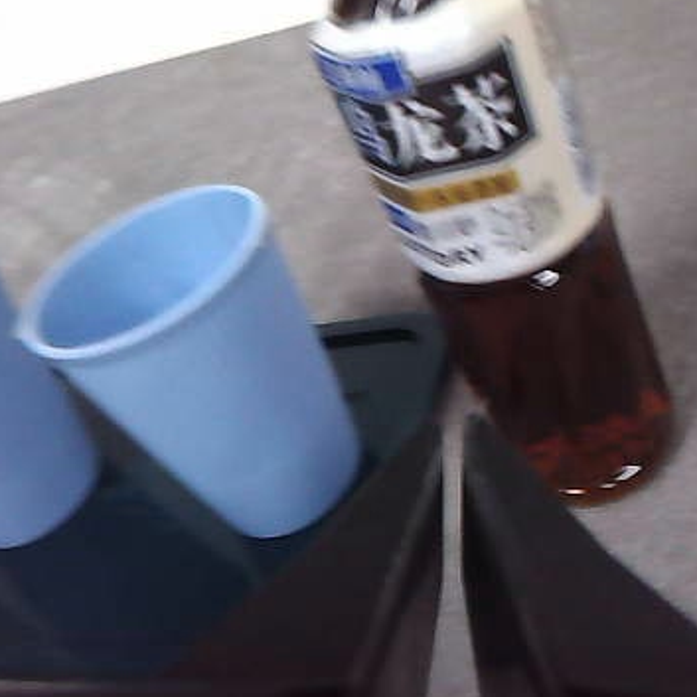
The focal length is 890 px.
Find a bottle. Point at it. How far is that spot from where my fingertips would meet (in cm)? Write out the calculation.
Where the fingertips would meet: pixel (455, 445), depth ~ 12.3 cm
Bottle: pixel (439, 58), depth ~ 18.5 cm
Forward = object depth - fingertip depth = 18.5 - 12.3 = 6.2 cm
Right of the fingertips ~ -0.3 cm
Down from the fingertips ~ -6.6 cm
Total distance = sqrt(forward**2 + right**2 + down**2) = sqrt(6.2**2 + (-0.3)**2 + (-6.6)**2) = 9.1 cm
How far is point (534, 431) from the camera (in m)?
0.251
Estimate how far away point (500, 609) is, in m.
0.087
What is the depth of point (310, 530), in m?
0.317
